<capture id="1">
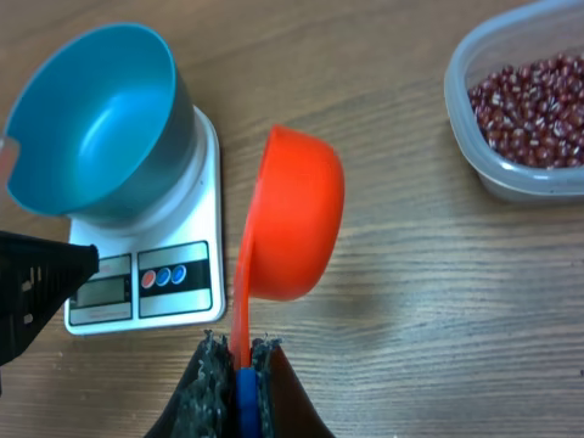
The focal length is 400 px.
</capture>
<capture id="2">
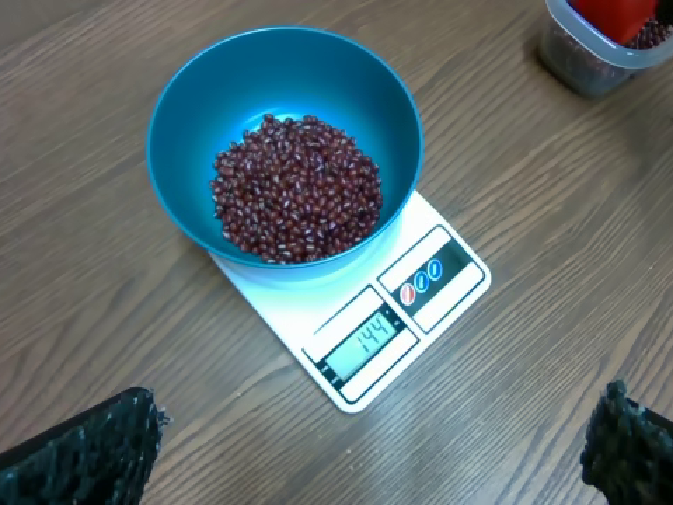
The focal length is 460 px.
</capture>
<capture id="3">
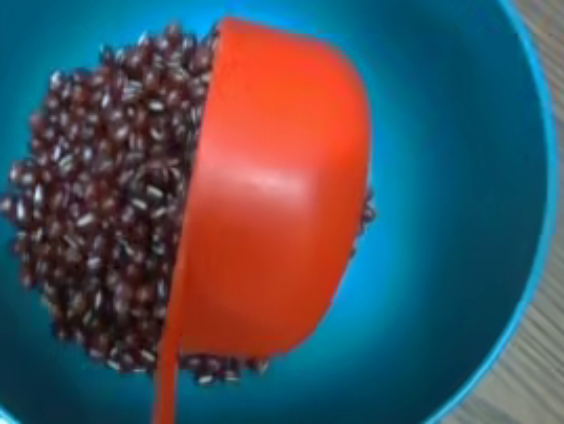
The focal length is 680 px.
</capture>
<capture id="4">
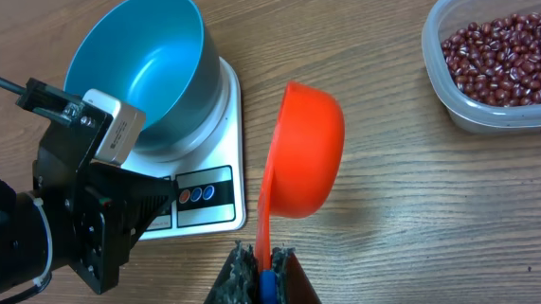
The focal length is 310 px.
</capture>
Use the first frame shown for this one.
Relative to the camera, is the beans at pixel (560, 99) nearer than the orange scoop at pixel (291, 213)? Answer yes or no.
No.
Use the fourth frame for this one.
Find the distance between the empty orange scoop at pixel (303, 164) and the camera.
The depth is 0.115 metres.
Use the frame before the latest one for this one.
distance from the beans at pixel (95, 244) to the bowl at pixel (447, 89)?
Roughly 0.115 metres in a straight line.
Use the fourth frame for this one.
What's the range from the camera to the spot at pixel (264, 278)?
Close to 0.073 metres.
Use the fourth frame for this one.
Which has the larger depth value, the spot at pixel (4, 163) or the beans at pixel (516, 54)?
The farther one is the spot at pixel (4, 163).
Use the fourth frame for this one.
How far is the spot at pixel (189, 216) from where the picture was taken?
Around 0.312 metres.
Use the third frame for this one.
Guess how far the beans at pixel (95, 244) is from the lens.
Maybe 0.205 metres.
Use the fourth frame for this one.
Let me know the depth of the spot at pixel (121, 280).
The spot at pixel (121, 280) sits about 0.335 metres away.
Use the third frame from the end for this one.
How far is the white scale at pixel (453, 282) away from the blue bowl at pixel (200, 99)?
~0.221 metres
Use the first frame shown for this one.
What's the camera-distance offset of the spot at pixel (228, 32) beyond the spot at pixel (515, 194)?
My estimate is 0.163 metres.
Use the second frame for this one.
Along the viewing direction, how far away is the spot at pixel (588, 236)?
Approximately 0.366 metres.
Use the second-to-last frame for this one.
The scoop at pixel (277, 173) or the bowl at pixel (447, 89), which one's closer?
The scoop, I think.
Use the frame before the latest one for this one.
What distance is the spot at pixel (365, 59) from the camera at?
That's 0.233 metres.
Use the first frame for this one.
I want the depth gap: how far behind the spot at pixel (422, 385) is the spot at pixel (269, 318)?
Approximately 0.040 metres.
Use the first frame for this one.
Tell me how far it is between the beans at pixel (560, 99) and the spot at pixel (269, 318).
I'd say 0.238 metres.
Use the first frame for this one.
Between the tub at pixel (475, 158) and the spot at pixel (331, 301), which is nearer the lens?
Looks like the tub at pixel (475, 158).
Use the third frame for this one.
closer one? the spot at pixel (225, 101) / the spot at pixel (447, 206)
the spot at pixel (225, 101)
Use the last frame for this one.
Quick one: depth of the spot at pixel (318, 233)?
Around 0.278 metres.
